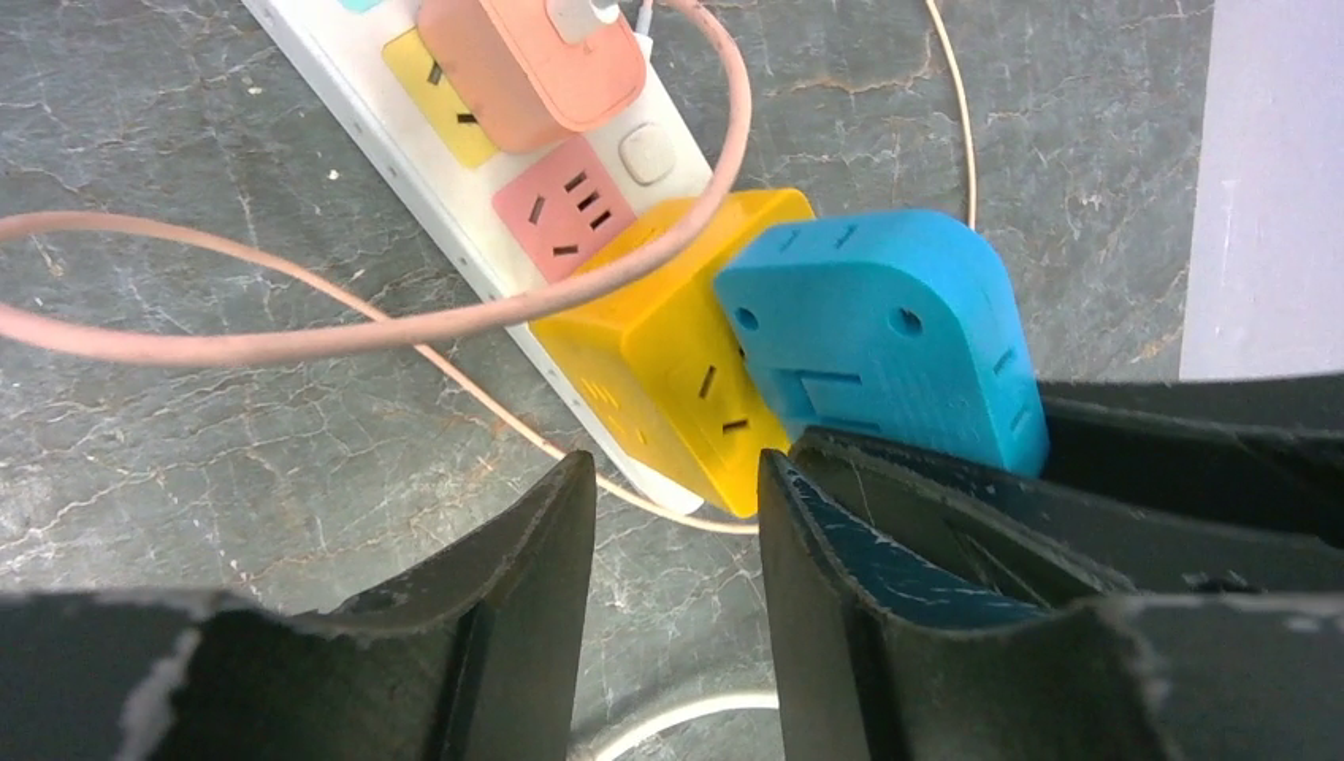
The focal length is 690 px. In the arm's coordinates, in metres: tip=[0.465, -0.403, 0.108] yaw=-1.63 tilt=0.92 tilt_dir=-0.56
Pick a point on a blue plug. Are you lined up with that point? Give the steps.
Blue plug: pixel (866, 297)
Going straight down, the gripper lands at: (596, 439)
Gap right in the image ≈ 0.010 m
Gap up in the image ≈ 0.037 m
Image right, in the arm's axes = (cos(yaw), sin(yaw)) = (cos(-1.63), sin(-1.63)) = (-0.059, -0.998)
Image up, in the arm's axes = (-sin(yaw), cos(yaw)) = (0.998, -0.059)
Move = gap right × image right + gap up × image up = 0.010 × (-0.059, -0.998) + 0.037 × (0.998, -0.059) = (0.036, -0.012) m
New position = tip + move = (0.465, -0.403) + (0.036, -0.012) = (0.501, -0.415) m
Length of the move = √(0.036² + (-0.012)²) = 0.038 m
Lined up (within 0.02 m)? 0.038 ≥ 0.02, so no
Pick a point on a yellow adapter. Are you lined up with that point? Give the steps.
Yellow adapter: pixel (641, 344)
Going straight down, the gripper lands at: (596, 439)
Gap right in the image ≈ -0.008 m, after correcting for the viewing angle (in raw pixels, the point is right of the landing spot)
Gap up in the image ≈ 0.028 m
Image right, in the arm's axes = (cos(yaw), sin(yaw)) = (cos(-1.63), sin(-1.63)) = (-0.059, -0.998)
Image up, in the arm's axes = (-sin(yaw), cos(yaw)) = (0.998, -0.059)
Move = gap right × image right + gap up × image up = -0.008 × (-0.059, -0.998) + 0.028 × (0.998, -0.059) = (0.028, 0.006) m
New position = tip + move = (0.465, -0.403) + (0.028, 0.006) = (0.493, -0.397) m
Length of the move = √(0.028² + 0.006²) = 0.029 m
Lined up (within 0.02 m)? 0.029 ≥ 0.02, so no
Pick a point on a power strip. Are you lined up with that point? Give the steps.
Power strip: pixel (333, 35)
Going straight down, the gripper lands at: (596, 439)
Gap right in the image ≈ -0.056 m
Gap up in the image ≈ 0.099 m
Image right, in the arm's axes = (cos(yaw), sin(yaw)) = (cos(-1.63), sin(-1.63)) = (-0.059, -0.998)
Image up, in the arm's axes = (-sin(yaw), cos(yaw)) = (0.998, -0.059)
Move = gap right × image right + gap up × image up = -0.056 × (-0.059, -0.998) + 0.099 × (0.998, -0.059) = (0.102, 0.050) m
New position = tip + move = (0.465, -0.403) + (0.102, 0.050) = (0.567, -0.353) m
Length of the move = √(0.102² + 0.050²) = 0.114 m
Lined up (within 0.02 m)? 0.114 ≥ 0.02, so no
